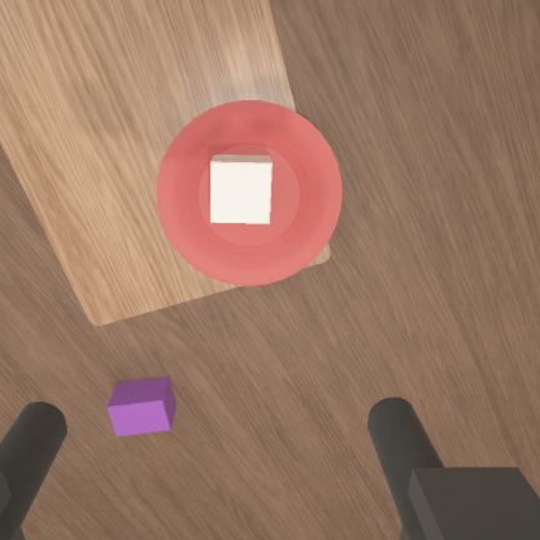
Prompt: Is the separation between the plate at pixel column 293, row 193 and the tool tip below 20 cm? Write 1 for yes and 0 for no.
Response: 0

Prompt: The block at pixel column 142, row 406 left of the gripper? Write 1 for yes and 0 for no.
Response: 1

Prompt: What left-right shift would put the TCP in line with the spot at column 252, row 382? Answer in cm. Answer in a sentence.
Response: Measured sideways from the fingers, the position of the spot at column 252, row 382 is 2.1 cm to the right.

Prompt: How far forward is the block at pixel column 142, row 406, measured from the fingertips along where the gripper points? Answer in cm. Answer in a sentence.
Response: Only counting the approach direction, the block at pixel column 142, row 406 is forward of the fingertip plane by 28.4 cm.

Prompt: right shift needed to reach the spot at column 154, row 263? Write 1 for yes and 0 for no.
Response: 0

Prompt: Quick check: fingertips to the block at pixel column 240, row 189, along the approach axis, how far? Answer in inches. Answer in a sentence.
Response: Only counting the approach direction, the block at pixel column 240, row 189 is forward of the fingertip plane by 10.9 in.

